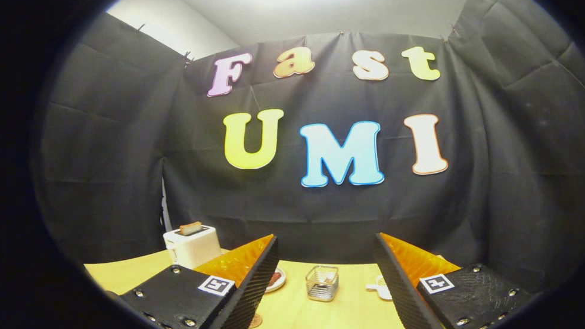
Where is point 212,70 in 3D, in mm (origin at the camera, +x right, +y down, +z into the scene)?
(-585, -723, 1124)

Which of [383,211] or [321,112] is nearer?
[383,211]

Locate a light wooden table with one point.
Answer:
(321,326)

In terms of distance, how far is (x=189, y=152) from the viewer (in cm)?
105.1

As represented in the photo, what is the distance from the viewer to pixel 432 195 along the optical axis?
2.045 ft

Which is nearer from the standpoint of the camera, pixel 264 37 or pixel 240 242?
pixel 240 242

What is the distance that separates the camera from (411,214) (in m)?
0.645

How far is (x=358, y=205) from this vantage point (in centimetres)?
72.7

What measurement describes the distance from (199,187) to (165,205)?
1.420 ft

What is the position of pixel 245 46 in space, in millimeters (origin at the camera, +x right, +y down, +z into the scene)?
(-369, -916, 1083)

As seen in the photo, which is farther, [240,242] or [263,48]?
[263,48]

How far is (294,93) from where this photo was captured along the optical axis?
88.6cm

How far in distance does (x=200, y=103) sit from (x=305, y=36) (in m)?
0.805

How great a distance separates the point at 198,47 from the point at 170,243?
2.328 metres

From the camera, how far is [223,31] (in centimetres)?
201.7

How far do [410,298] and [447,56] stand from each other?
4.041 feet

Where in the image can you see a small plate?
(275, 280)

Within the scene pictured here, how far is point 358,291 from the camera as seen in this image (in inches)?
16.75

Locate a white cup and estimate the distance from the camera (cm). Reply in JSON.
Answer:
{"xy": [381, 289], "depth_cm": 39.6}

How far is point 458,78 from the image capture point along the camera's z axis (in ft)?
1.982

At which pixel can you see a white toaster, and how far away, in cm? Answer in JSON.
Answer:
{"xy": [192, 245], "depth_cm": 56.4}

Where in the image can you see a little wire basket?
[321, 282]
